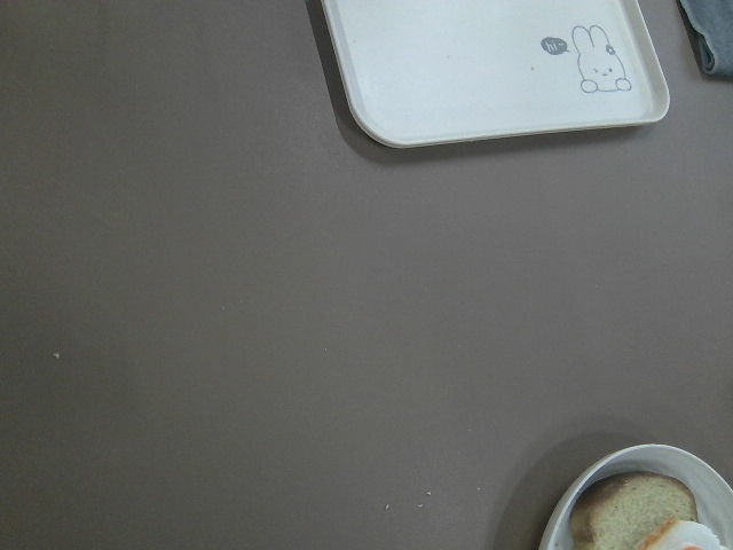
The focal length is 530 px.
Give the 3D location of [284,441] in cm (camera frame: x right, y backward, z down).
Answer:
(-4.6, -29.8, 9.1)

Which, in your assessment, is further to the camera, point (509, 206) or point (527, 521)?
point (509, 206)

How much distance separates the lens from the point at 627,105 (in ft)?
1.49

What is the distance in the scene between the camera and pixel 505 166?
39.6 cm

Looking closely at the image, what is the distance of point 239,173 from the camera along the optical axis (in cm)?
32.1

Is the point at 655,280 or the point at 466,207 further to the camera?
the point at 655,280

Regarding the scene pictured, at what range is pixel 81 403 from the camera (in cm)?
26.6

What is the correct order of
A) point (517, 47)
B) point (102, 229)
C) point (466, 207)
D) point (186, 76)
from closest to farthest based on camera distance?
point (102, 229), point (186, 76), point (466, 207), point (517, 47)

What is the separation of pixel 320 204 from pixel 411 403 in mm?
137

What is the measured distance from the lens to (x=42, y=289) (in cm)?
27.1

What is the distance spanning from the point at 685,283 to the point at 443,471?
10.52 inches

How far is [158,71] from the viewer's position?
31.6 cm

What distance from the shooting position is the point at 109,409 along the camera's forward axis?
0.27m

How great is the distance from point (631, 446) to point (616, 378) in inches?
1.90

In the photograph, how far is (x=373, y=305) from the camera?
334mm

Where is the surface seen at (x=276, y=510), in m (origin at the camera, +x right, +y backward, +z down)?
(-0.049, -0.289, 0.126)

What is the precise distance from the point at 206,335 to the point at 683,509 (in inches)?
13.30

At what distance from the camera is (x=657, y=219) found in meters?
0.44

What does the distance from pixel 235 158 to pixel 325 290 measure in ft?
0.32

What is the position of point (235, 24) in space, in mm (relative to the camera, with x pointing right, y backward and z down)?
(-84, -341, -162)

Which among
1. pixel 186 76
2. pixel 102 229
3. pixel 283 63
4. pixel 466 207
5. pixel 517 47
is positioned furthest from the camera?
pixel 517 47

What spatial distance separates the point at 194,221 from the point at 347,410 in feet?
0.46

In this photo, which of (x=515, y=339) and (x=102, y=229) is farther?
(x=515, y=339)
